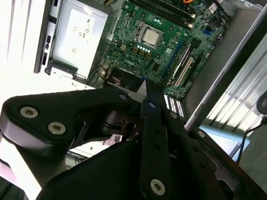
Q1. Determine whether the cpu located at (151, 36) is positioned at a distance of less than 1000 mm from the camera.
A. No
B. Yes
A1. B.

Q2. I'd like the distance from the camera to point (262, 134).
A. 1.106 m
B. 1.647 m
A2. B.

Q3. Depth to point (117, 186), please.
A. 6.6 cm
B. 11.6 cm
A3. A.

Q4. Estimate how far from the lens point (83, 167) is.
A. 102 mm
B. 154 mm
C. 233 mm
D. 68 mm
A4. D.

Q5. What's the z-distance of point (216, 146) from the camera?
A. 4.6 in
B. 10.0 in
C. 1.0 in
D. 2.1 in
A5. A.

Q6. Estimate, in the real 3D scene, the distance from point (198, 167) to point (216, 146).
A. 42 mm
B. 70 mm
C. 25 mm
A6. A.

